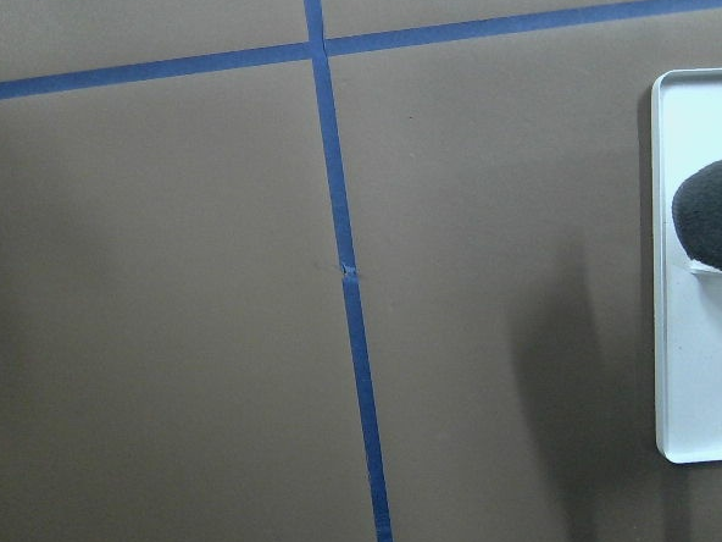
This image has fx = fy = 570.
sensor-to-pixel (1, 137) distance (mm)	335
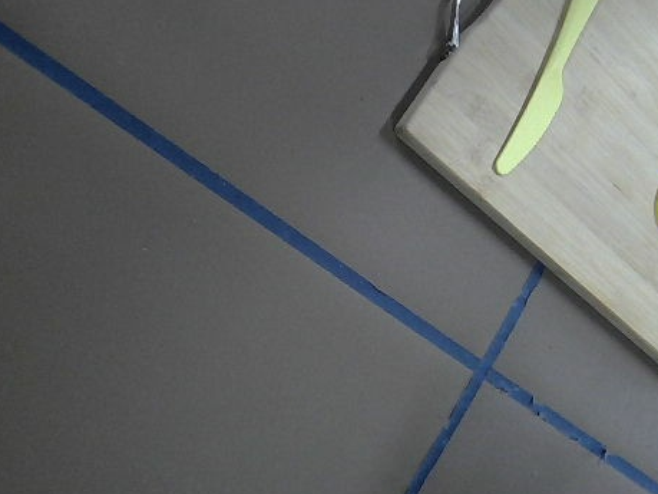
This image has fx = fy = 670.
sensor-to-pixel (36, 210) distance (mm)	364
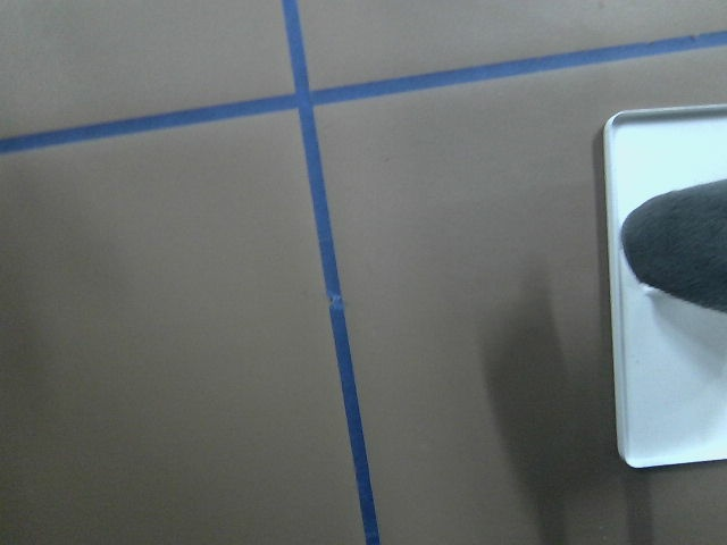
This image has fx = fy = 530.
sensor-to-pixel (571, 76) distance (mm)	355
